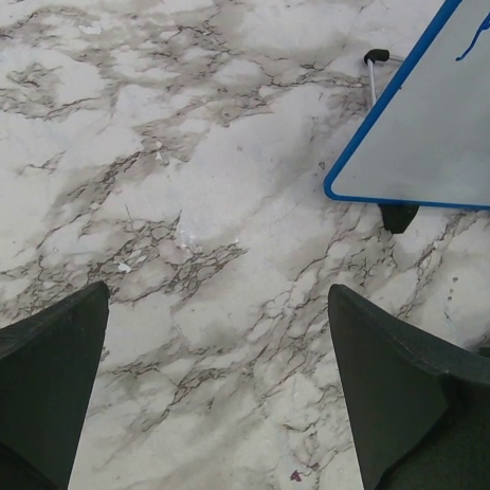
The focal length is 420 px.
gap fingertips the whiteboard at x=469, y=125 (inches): 9.3
